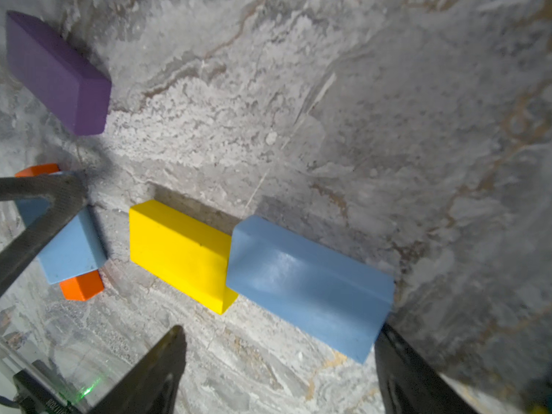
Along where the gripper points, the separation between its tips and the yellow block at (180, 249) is 2.5 cm.
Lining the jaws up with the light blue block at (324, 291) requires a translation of 1.3 cm to the right and 2.5 cm up.
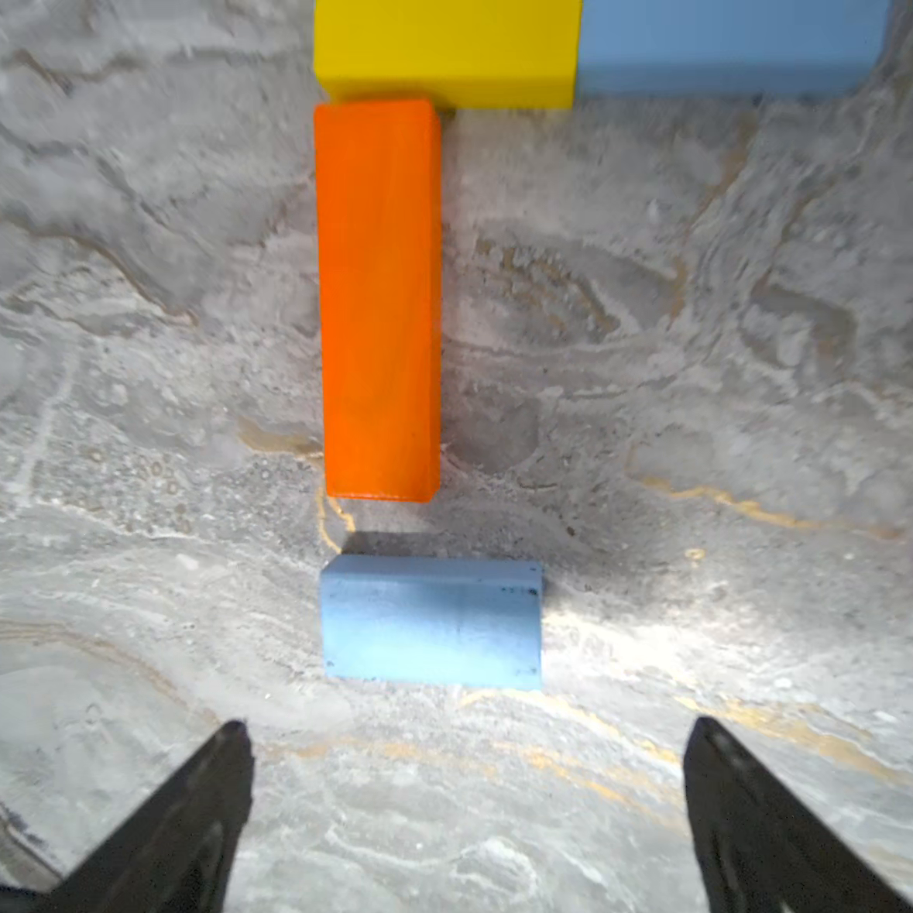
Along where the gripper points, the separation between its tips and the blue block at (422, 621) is 4.5 cm.
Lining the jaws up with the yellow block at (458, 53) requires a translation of 0.5 cm to the left and 11.1 cm up.
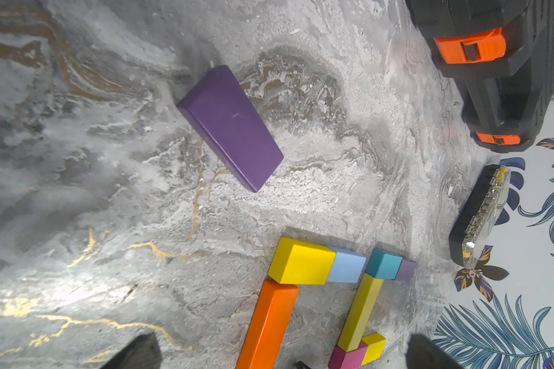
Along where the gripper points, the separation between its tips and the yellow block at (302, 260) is 10.1 cm.
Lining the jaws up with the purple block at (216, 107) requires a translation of 3.2 cm to the left and 6.9 cm up.
